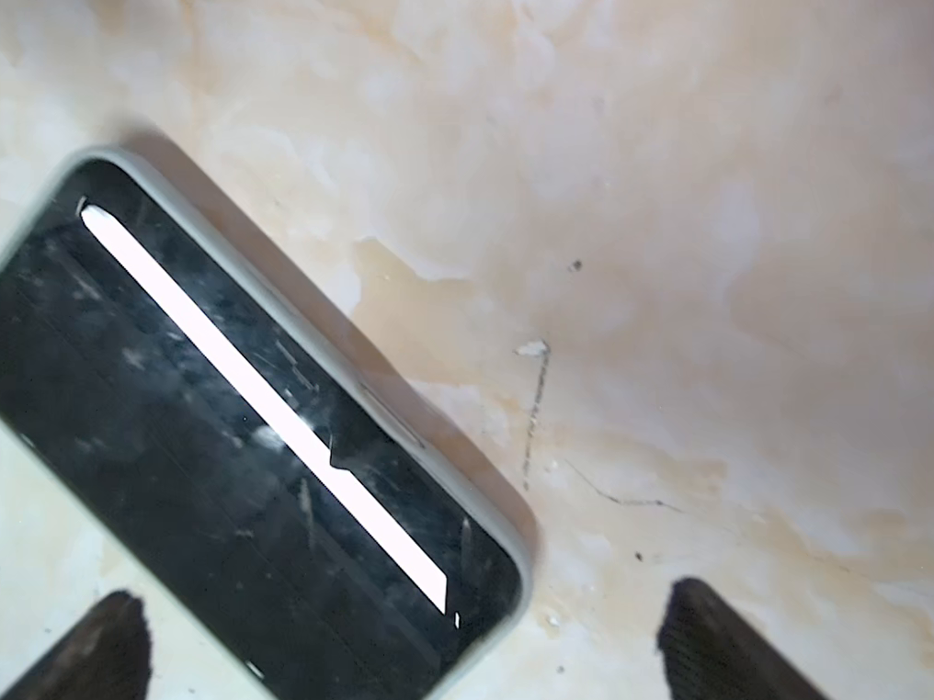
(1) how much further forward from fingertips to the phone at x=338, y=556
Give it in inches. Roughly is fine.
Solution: About 2 inches along the axis.
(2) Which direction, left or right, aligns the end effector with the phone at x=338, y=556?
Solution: Left for the phone at x=338, y=556.
